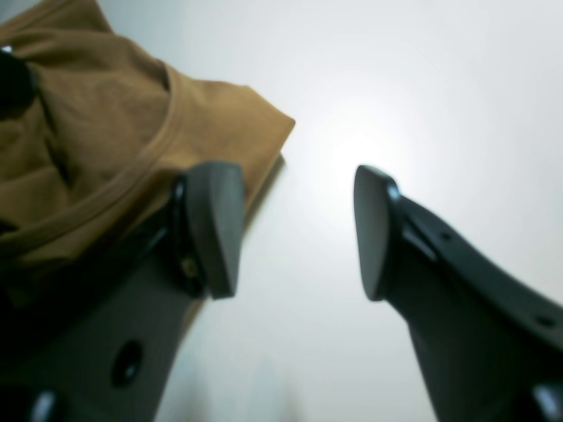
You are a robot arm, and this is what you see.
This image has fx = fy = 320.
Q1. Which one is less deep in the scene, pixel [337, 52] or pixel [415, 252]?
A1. pixel [415, 252]

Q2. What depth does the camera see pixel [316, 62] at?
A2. 280 millimeters

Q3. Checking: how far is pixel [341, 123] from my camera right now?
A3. 254 millimeters

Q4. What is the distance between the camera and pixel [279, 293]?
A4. 208 millimeters

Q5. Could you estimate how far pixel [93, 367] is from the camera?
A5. 58 millimeters

